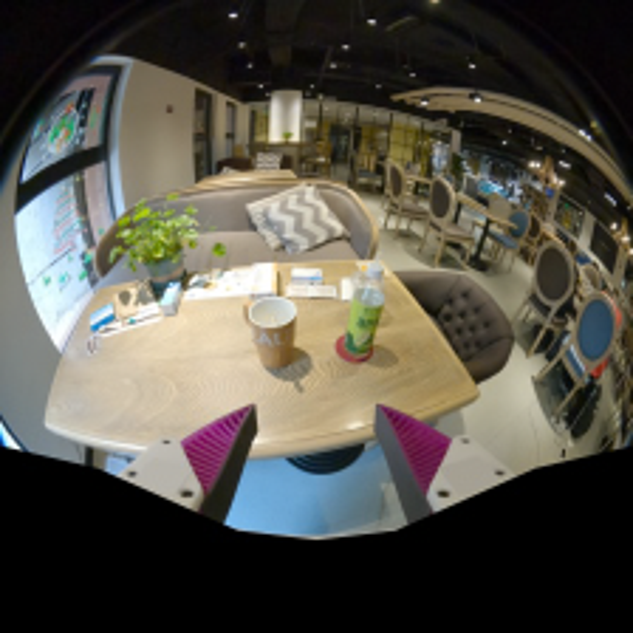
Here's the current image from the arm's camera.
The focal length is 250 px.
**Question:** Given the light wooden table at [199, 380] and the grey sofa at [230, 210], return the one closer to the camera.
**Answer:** the light wooden table

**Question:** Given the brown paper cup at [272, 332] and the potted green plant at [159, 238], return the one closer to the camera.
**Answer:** the brown paper cup

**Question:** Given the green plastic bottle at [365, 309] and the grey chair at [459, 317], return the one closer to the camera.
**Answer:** the green plastic bottle

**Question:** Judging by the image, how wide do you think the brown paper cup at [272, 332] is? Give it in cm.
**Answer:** 7.2 centimetres

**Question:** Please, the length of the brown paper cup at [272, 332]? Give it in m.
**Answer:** 0.144 metres

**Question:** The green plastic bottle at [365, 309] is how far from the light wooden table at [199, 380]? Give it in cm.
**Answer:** 36.8 centimetres

